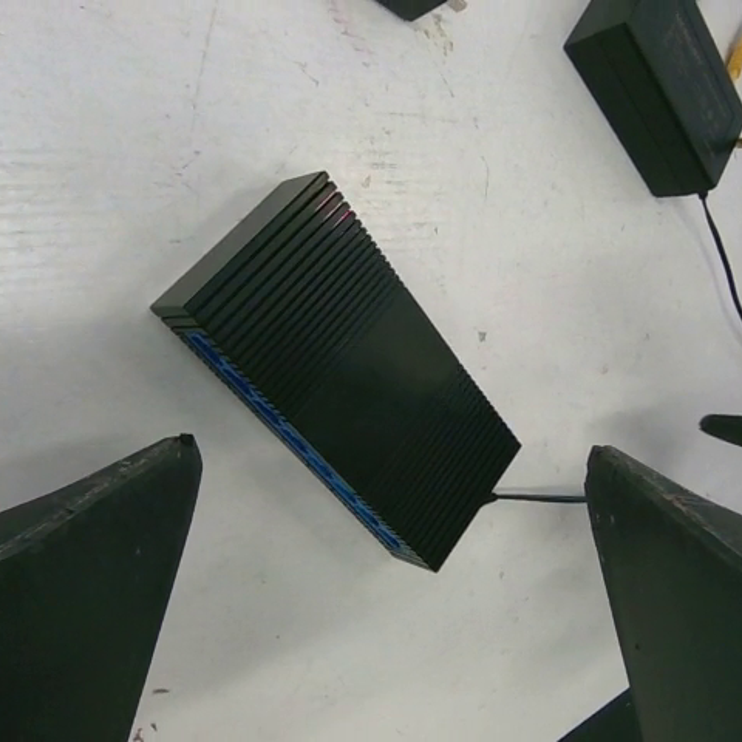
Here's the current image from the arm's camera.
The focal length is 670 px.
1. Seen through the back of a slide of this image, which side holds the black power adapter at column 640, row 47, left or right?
left
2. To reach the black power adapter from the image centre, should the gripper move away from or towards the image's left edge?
away from
